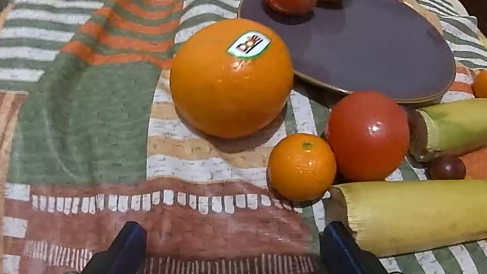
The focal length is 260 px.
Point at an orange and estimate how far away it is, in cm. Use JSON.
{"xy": [231, 75], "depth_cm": 11.2}
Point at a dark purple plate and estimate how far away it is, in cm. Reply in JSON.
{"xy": [369, 41], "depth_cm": 19.3}
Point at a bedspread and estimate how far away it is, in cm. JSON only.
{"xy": [66, 140], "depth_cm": 14.2}
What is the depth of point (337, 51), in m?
0.18
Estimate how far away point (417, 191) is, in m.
0.10
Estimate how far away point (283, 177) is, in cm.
11.8
